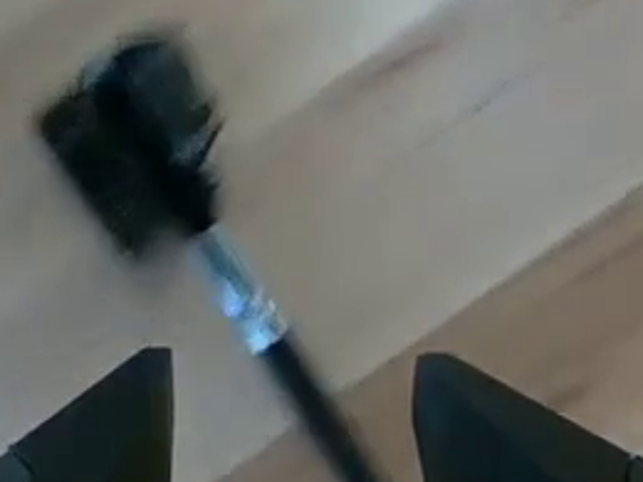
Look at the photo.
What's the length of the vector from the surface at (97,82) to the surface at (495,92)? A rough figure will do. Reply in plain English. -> approx 6cm
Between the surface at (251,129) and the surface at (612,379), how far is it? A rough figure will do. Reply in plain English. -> They're about 8cm apart.
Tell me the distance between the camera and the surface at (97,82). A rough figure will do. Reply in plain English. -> Somewhere near 11cm.
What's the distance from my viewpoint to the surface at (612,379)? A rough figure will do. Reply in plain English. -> Roughly 15cm from the viewpoint.
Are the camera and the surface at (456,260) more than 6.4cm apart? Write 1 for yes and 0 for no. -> 1
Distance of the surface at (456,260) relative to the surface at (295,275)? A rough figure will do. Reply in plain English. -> Best guess: 3cm.
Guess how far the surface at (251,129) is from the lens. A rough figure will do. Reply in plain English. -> It's about 12cm away.
